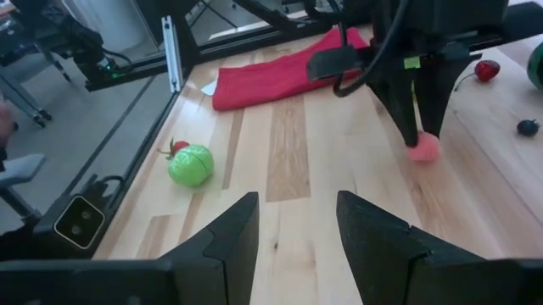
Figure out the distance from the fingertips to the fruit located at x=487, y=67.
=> 334 mm.
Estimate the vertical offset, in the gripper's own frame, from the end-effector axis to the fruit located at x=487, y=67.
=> 39 mm up.
